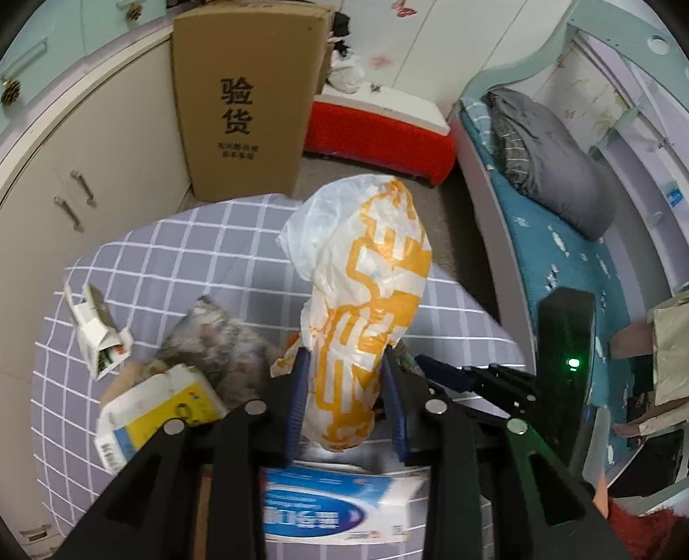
Q1. Work out how far the surface at (490, 150) is from the surface at (166, 131). (in millimetres) A rough figure will do. Say it as you would aloud.
A1. one thousand three hundred forty-seven millimetres

Q2. Work out how far the surface at (225, 305) is from the surface at (293, 202). (in millimetres) A rough figure will do. Say it as you would aloud.
A2. one hundred thirty-seven millimetres

Q3. Work out how far the surface at (451, 299) is from the surface at (232, 249). (in millimetres) A rough figure will do. Say it as you would aloud.
A3. two hundred forty-one millimetres

Q4. Between the surface at (225, 305) and the surface at (490, 150), which is nearer the lens?
A4. the surface at (225, 305)

